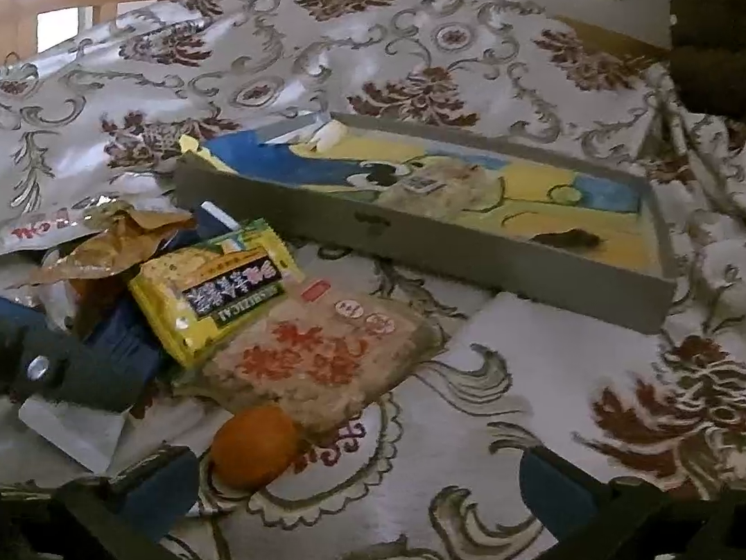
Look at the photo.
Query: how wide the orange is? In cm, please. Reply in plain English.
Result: Somewhere near 3.7 cm.
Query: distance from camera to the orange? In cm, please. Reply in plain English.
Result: It's about 18.7 cm away.
